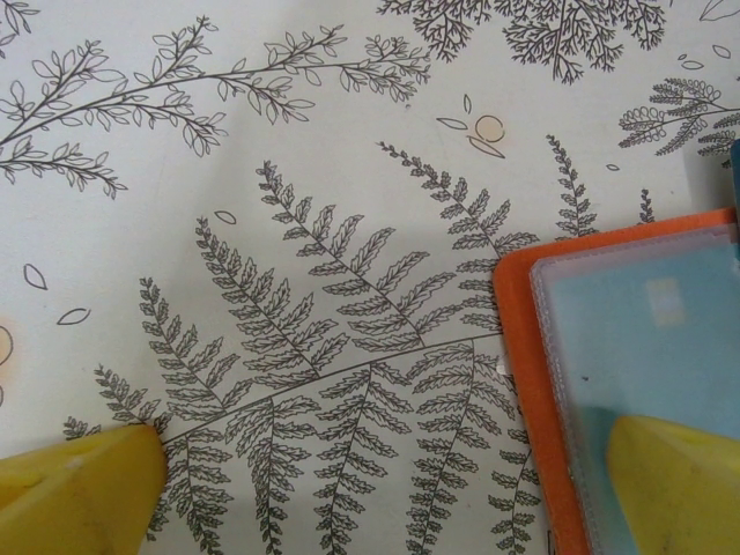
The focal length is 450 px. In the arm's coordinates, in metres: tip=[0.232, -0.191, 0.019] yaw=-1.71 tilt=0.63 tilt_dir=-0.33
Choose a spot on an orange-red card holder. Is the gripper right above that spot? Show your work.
Orange-red card holder: at (520, 335)
Spot straight below the gripper: (378, 437)
Offset right in the image ≈ 0.033 m
Offset up in the image ≈ 0.022 m
Image right, in the arm's axes = (cos(yaw), sin(yaw)) = (cos(-1.71), sin(-1.71)) = (-0.139, -0.990)
Image up, in the arm's axes = (-sin(yaw), cos(yaw)) = (0.990, -0.139)
Move = offset right · image right + offset up · image up = 0.033 · (-0.139, -0.990) + 0.022 · (0.990, -0.139) = (0.017, -0.036) m
New position = tip + move = (0.232, -0.191) + (0.017, -0.036) = (0.249, -0.227) m
Distance to move = √(0.017² + (-0.036)²) = 0.040 m
Lined up (within 0.02 m)? 0.040 ≥ 0.02, so no
